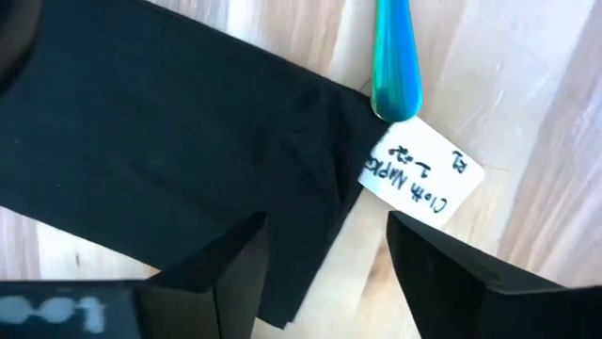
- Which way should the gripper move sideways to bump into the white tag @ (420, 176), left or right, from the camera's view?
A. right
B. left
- A
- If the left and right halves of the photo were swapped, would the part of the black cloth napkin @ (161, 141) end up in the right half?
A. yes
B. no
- A
